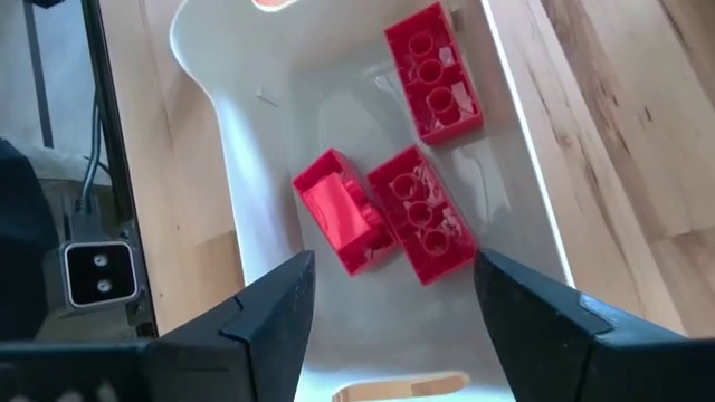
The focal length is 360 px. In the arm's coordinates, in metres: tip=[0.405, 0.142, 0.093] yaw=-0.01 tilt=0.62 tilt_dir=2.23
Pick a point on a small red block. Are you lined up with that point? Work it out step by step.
Small red block: at (351, 222)
Going straight down, the gripper lands at: (447, 256)
Gap right in the picture ≈ -0.041 m
Gap up in the picture ≈ 0.016 m
Picture right, in the arm's axes = (cos(yaw), sin(yaw)) = (cos(-0.01), sin(-0.01)) = (1.000, -0.010)
Picture up, in the arm's axes = (-sin(yaw), cos(yaw)) = (0.010, 1.000)
Move = gap right × picture right + gap up × picture up = -0.041 × (1.000, -0.010) + 0.016 × (0.010, 1.000) = (-0.041, 0.016) m
Goal = tip + move = (0.405, 0.142) + (-0.041, 0.016) = (0.364, 0.158) m
Distance to move = √((-0.041)² + 0.016²) = 0.044 m
Lined up (within 0.02 m)? 0.044 ≥ 0.02, so no
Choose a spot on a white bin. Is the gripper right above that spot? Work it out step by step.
White bin: at (292, 68)
Going straight down, the gripper lands at: (447, 256)
Gap right in the picture ≈ -0.095 m
Gap up in the picture ≈ 0.116 m
Picture right, in the arm's axes = (cos(yaw), sin(yaw)) = (cos(-0.01), sin(-0.01)) = (1.000, -0.010)
Picture up, in the arm's axes = (-sin(yaw), cos(yaw)) = (0.010, 1.000)
Move = gap right × picture right + gap up × picture up = -0.095 × (1.000, -0.010) + 0.116 × (0.010, 1.000) = (-0.094, 0.117) m
Goal = tip + move = (0.405, 0.142) + (-0.094, 0.117) = (0.311, 0.259) m
Distance to move = √((-0.094)² + 0.117²) = 0.150 m
Lined up (within 0.02 m)? 0.150 ≥ 0.02, so no
